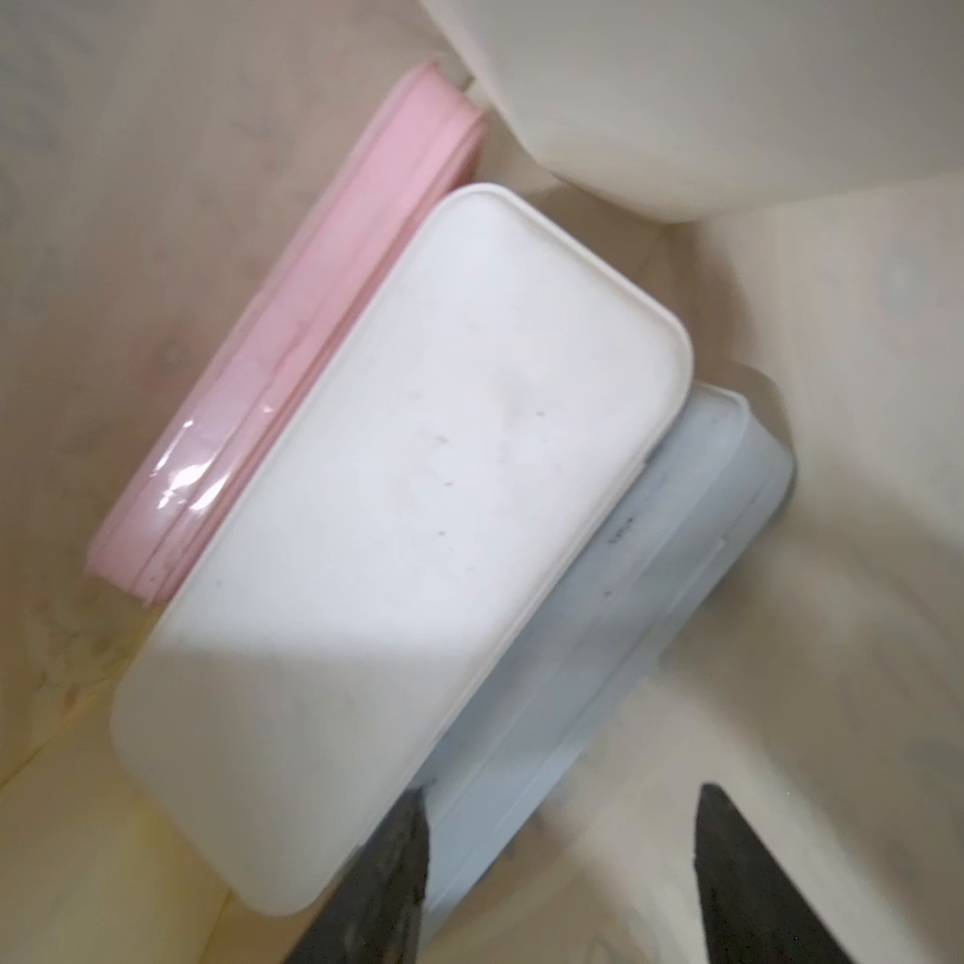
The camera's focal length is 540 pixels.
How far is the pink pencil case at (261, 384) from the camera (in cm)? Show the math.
Actual size ~ 17.5 cm
Edge pixels: (124, 589), (459, 92)
Size in the image = sqrt((459 - 124)**2 + (589 - 92)**2) = 599 px
Depth = focal length * actual size / size in the image = 540 * 17.5 / 599 = 15.8 cm
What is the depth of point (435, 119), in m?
0.156
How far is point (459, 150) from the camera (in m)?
0.158
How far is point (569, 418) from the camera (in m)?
0.129
